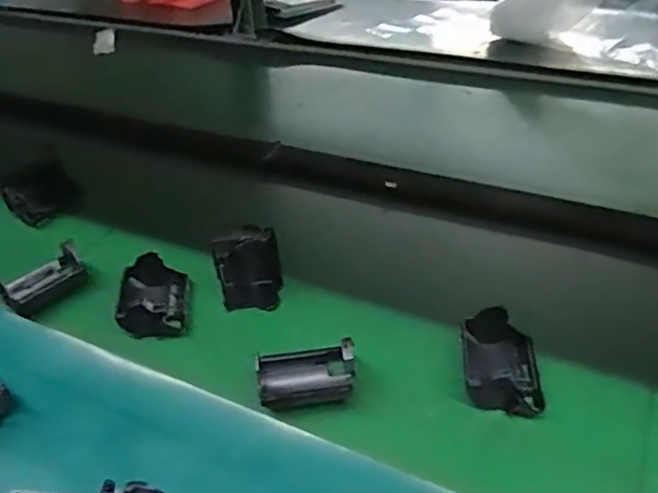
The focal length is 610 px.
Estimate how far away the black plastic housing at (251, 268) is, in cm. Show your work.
Edges: (247, 224), (246, 308)
True size ≈ 7.1 cm
Size in the image = √((247 - 246)² + (308 - 224)²) = 84 px
Depth = focal length · true size / size in the image = 610 · 7.1 / 84 = 51.6 cm
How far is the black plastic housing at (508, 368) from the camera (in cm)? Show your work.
Edges: (487, 307), (510, 415)
True size ≈ 7.8 cm
Size in the image = √((510 - 487)² + (415 - 307)²) = 110 px
Depth = focal length · true size / size in the image = 610 · 7.8 / 110 = 43.3 cm
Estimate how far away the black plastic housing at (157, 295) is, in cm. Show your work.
Edges: (152, 252), (152, 337)
True size ≈ 7.2 cm
Size in the image = 337 - 252 = 85 px
Depth = focal length · true size / size in the image = 610 · 7.2 / 85 = 51.7 cm
